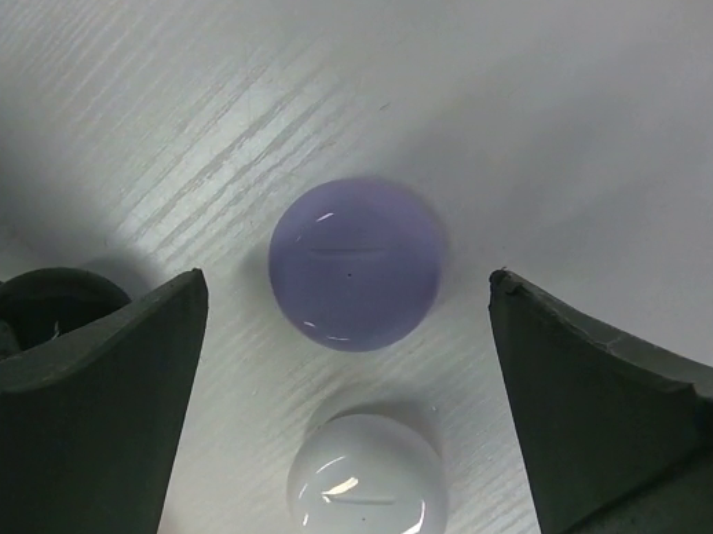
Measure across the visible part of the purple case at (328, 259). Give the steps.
Actual span ≈ 4.8 cm
Endpoints: (268, 251), (440, 276)
Apparent span = √((440 - 268)² + (276 - 251)²) = 174 px
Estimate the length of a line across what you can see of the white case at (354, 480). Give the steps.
Actual span ≈ 4.8 cm
Endpoints: (288, 480), (443, 480)
Apparent span = 443 - 288 = 155 px
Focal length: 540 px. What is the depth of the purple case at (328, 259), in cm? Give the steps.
Distance from the camera = focal length · actual span / apparent span = 540 · 4.8 / 174 = 14.9 cm
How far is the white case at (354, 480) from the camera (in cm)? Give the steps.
Distance from the camera = focal length · actual span / apparent span = 540 · 4.8 / 155 = 16.7 cm
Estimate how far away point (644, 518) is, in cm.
7.5
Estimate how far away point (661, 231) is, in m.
0.153
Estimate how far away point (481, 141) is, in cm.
15.5
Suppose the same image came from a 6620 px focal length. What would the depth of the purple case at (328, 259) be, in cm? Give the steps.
Distance from the camera = focal length · actual span / apparent span = 6620 · 4.8 / 174 = 182.6 cm
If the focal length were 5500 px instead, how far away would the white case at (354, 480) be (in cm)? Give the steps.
Distance from the camera = focal length · actual span / apparent span = 5500 · 4.8 / 155 = 170.3 cm
